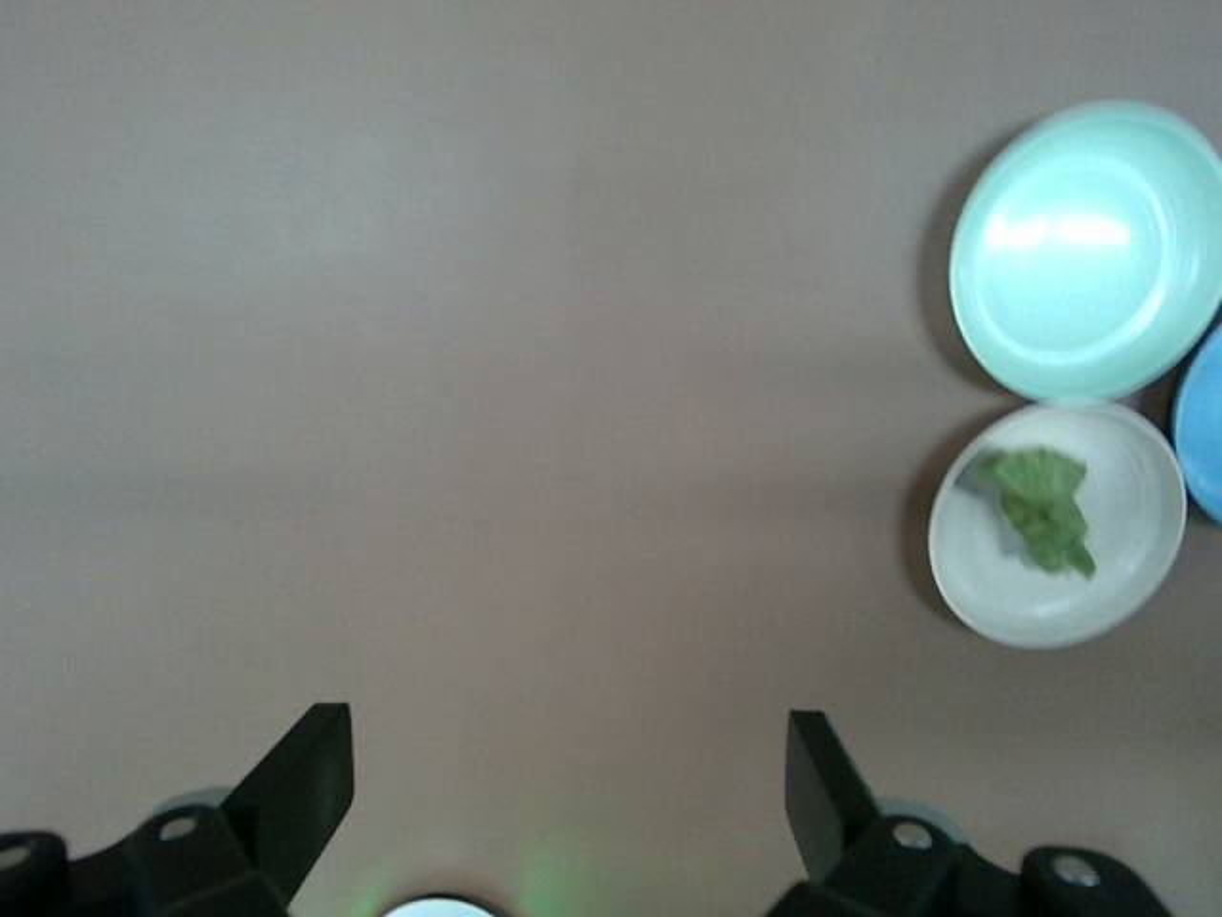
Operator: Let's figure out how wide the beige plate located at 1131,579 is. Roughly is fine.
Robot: ~20 cm
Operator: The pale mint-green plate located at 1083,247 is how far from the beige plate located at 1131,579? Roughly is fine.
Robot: ~26 cm
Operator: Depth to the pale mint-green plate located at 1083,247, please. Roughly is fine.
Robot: ~53 cm
